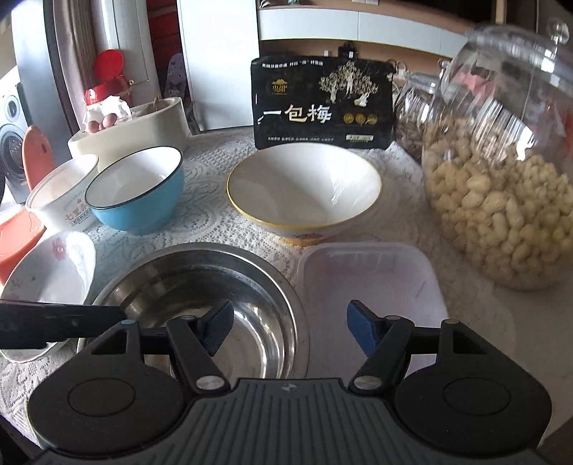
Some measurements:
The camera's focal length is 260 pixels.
Measured from the camera, the closer of point (105, 278) and point (512, 256) is point (512, 256).
Measured from the camera, the closer of point (460, 243) and point (120, 43) is point (460, 243).
Measured from the camera, the closer of point (381, 250) and point (238, 25) is point (381, 250).
From the look of it, point (248, 294) is 203 mm from the camera.
As the crow flies, point (248, 294) to point (238, 25) is 1558 mm.
